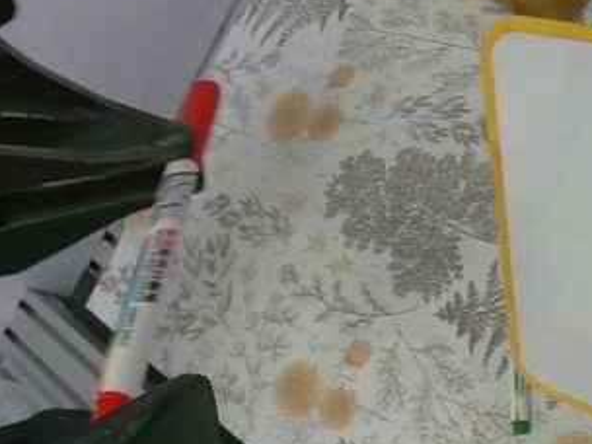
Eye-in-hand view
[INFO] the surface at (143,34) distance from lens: 833 millimeters
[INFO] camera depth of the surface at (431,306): 541 millimeters
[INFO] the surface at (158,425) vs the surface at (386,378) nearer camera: the surface at (158,425)
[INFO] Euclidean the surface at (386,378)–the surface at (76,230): 288 millimeters
